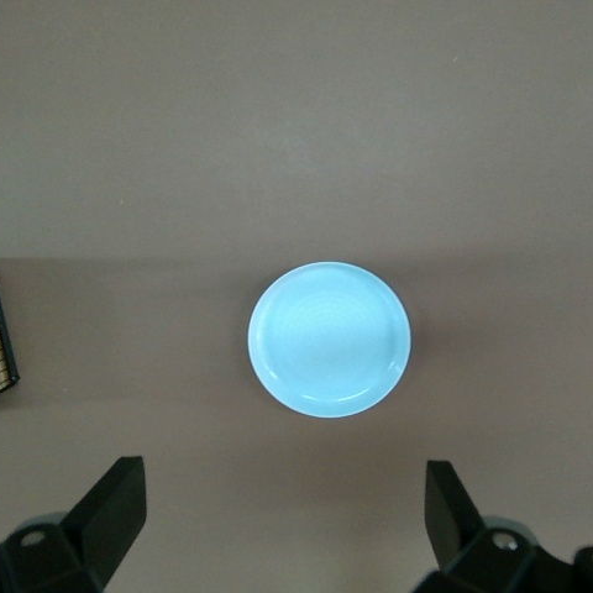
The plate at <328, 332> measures 18.5 cm across.
